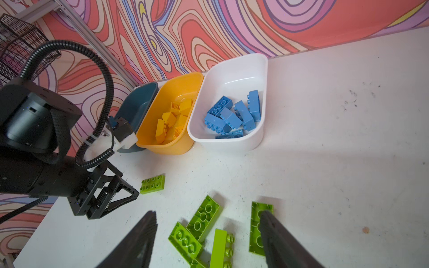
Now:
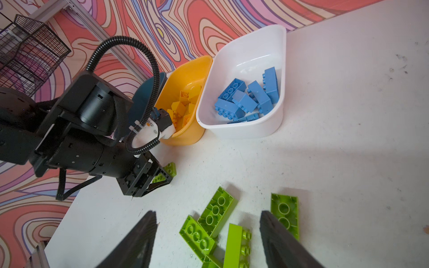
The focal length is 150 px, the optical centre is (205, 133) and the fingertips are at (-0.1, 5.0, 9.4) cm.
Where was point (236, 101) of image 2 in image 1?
[224, 117]
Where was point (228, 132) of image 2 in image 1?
[215, 146]
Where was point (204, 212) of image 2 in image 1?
[192, 219]
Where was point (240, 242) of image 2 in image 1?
[225, 245]
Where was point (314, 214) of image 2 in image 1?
[286, 219]
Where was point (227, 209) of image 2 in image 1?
[214, 216]
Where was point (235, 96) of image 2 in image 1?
[223, 113]
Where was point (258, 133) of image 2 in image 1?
[242, 148]
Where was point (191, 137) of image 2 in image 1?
[181, 148]
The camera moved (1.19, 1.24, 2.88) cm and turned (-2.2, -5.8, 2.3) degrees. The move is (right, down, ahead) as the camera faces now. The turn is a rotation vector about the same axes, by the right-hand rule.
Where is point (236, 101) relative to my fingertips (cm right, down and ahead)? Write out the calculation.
Same point in image 1: (224, 117)
Lens distortion: small
With the camera's turn undone = (224, 117) rotated by (2.2, 5.8, -2.3) degrees = (239, 110)
Parallax in y = 110 − 101 = 9 px, too small to triangulate
Depth by eye ≈ 28.9 cm
Right of the camera ≈ 6.0 cm
Down from the camera ≈ -5.8 cm
Offset = (right, down, depth) − fingertips = (6.0, -5.8, 28.9) − (-0.1, 5.0, 9.4) = (6.1, -10.8, 19.5) cm
Would closing now pinch that exact spot? no
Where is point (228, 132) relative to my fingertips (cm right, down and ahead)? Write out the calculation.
Same point in image 1: (215, 146)
Lens distortion: small
With the camera's turn undone = (215, 146) rotated by (2.2, 5.8, -2.3) degrees = (231, 140)
Parallax in y = 140 − 132 = 8 px, too small to triangulate
Depth by eye ≈ 27.0 cm
Right of the camera ≈ 4.0 cm
Down from the camera ≈ -0.1 cm
Offset = (right, down, depth) − fingertips = (4.0, -0.1, 27.0) − (-0.1, 5.0, 9.4) = (4.1, -5.1, 17.6) cm
Would closing now pinch that exact spot? no
